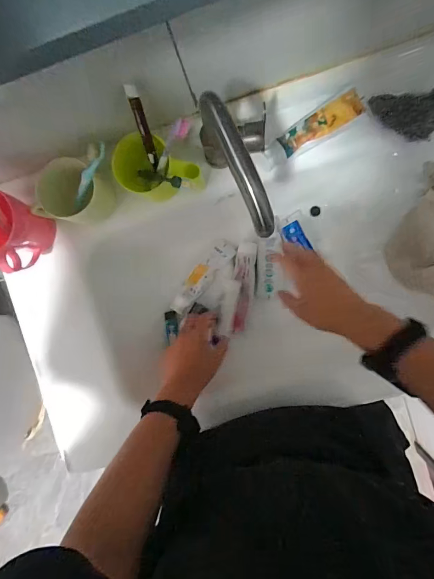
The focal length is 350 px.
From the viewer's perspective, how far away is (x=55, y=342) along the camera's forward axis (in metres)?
0.60

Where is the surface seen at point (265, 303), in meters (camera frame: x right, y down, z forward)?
(0.109, 0.032, 0.794)

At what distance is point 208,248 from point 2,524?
1658 mm

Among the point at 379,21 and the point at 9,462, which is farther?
the point at 9,462

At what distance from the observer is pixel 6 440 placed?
1416 mm

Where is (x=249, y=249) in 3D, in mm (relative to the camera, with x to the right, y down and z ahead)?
(62, -76, 669)

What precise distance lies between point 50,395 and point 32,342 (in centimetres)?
10.0

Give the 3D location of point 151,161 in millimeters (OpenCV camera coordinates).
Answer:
(-92, -182, 495)

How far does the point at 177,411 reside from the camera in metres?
0.50

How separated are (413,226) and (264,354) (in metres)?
0.39

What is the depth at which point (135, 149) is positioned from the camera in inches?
18.82

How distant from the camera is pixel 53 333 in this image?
595 millimetres

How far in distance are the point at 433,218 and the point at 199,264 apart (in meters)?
0.40

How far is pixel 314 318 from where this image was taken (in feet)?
1.57

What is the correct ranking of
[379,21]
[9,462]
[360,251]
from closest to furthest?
[379,21]
[360,251]
[9,462]

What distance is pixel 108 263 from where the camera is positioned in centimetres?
63.3

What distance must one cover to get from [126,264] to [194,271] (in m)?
0.13

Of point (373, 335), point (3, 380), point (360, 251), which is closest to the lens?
point (373, 335)

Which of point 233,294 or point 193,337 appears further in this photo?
point 233,294

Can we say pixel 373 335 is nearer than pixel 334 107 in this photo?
Yes

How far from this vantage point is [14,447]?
1.46 meters

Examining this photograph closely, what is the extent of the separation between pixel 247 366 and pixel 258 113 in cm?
49.4

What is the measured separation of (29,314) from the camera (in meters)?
0.59
